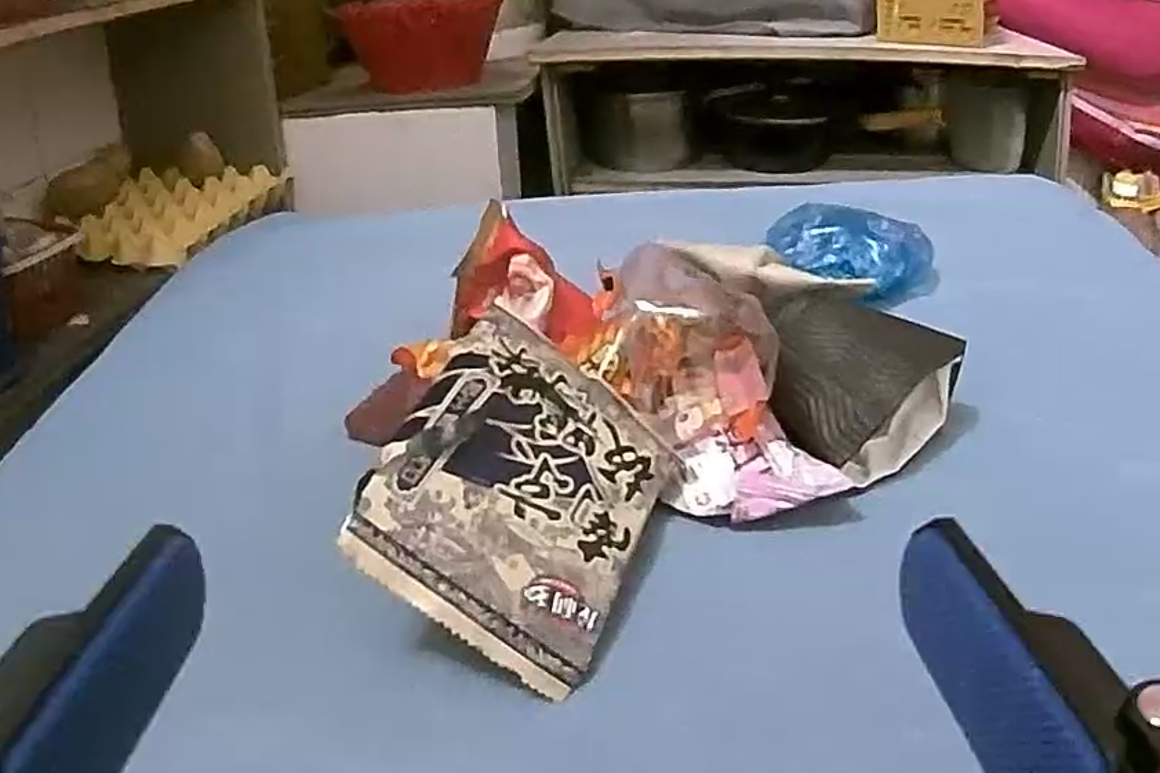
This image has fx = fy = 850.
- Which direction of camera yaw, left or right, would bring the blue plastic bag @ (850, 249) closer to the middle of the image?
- Right.
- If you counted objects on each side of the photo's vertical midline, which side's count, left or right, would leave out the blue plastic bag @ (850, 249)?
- Left.
